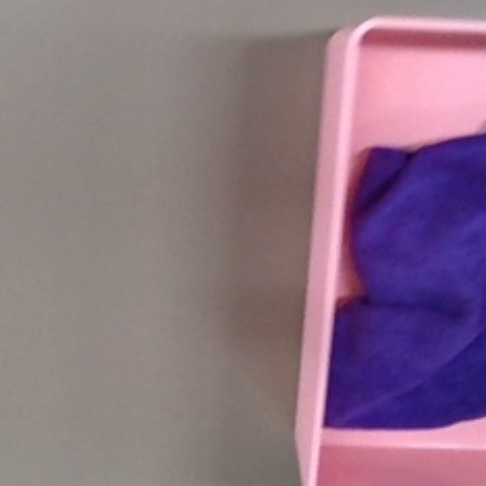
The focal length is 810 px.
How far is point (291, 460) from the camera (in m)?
0.602
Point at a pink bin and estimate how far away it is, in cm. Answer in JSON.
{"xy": [320, 258], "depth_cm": 50.3}
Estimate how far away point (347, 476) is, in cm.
56.0
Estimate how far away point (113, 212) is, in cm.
55.3
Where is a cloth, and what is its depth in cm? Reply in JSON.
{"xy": [460, 275], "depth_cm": 52.6}
